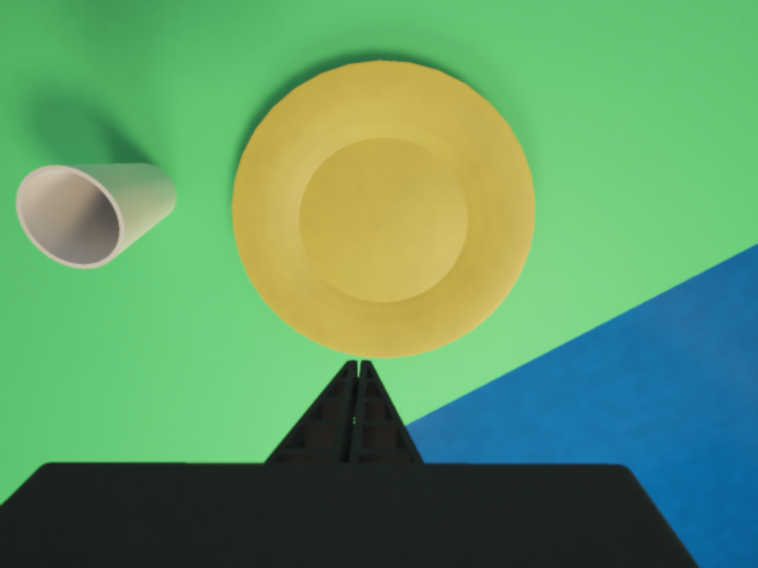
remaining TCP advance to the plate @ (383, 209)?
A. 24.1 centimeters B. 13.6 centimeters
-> A
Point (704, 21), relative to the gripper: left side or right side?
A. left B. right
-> B
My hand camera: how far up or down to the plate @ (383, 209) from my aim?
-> Up 1.4 centimeters
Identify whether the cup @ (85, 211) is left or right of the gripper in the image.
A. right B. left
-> B
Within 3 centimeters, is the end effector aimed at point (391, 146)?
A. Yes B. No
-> B
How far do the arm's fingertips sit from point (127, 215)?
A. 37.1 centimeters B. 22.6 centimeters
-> B
